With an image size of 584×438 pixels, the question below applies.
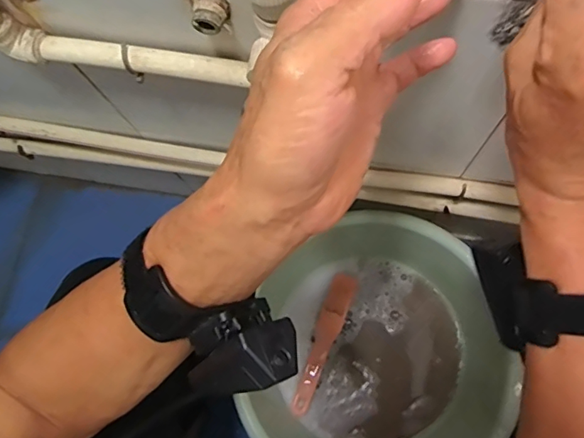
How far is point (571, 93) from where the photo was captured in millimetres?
201

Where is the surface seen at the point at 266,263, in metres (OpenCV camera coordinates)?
(-0.012, 0.021, 0.237)

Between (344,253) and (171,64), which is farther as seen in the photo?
(344,253)

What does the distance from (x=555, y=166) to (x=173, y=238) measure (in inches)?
7.35

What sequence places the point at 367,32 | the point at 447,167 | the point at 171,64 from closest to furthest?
1. the point at 367,32
2. the point at 171,64
3. the point at 447,167

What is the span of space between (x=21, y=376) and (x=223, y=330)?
0.451ft

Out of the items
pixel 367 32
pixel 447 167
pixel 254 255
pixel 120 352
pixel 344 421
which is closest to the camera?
pixel 367 32

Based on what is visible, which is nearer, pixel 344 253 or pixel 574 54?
pixel 574 54

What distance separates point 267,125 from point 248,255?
0.067 metres

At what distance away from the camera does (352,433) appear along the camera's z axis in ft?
2.465

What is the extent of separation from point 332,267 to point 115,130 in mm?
391

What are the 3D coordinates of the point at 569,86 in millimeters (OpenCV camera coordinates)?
(113, -54, 201)

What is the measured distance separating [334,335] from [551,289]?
1.824ft

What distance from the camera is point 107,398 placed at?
0.306 metres

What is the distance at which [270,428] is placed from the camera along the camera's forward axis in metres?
0.781

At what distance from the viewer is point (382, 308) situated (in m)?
0.796

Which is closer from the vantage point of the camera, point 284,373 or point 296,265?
point 284,373

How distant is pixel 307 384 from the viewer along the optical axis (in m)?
0.760

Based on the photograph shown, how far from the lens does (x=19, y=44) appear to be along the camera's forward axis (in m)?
0.420

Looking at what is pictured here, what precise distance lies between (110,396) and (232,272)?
0.447 ft

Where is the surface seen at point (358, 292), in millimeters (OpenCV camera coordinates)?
(107, 120, 806)

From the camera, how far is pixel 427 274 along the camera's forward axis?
2.666 ft

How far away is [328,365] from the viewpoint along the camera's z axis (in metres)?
0.788
